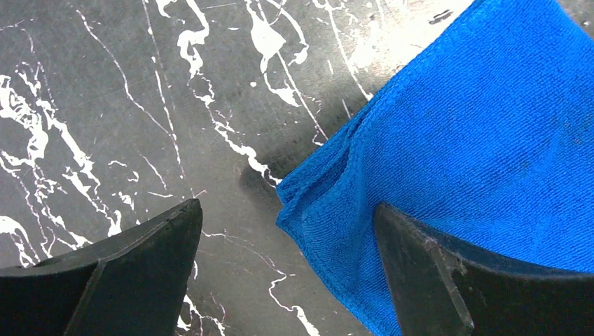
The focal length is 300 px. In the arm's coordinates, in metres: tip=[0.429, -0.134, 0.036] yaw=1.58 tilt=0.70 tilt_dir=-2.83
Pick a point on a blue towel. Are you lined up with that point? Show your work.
Blue towel: at (464, 147)
Spot straight below the gripper: (286, 206)
Error right in the picture ≈ 0.078 m
Error up in the picture ≈ 0.031 m
Picture right, in the arm's axes = (cos(yaw), sin(yaw)) = (cos(1.58), sin(1.58)) = (-0.009, 1.000)
Picture up, in the arm's axes = (-sin(yaw), cos(yaw)) = (-1.000, -0.009)
Move = error right × picture right + error up × picture up = 0.078 × (-0.009, 1.000) + 0.031 × (-1.000, -0.009) = (-0.032, 0.078) m
Target = tip + move = (0.429, -0.134) + (-0.032, 0.078) = (0.397, -0.056) m
Length of the move = √((-0.032)² + 0.078²) = 0.084 m
Lined up (within 0.02 m)? 0.084 ≥ 0.02, so no
